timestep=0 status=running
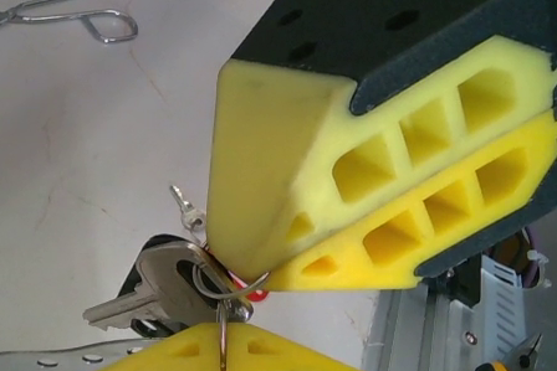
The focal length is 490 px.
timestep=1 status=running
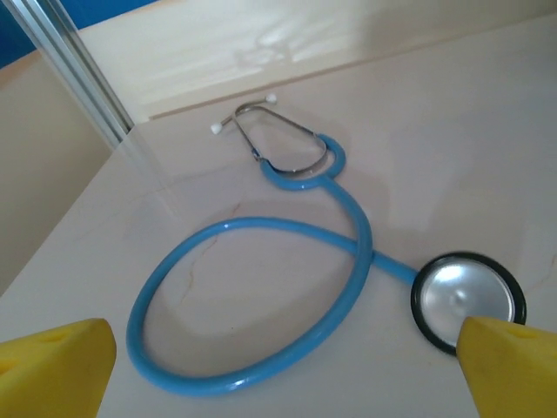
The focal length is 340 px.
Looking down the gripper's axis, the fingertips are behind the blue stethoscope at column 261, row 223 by 0.14 m.
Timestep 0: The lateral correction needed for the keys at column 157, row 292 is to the left.
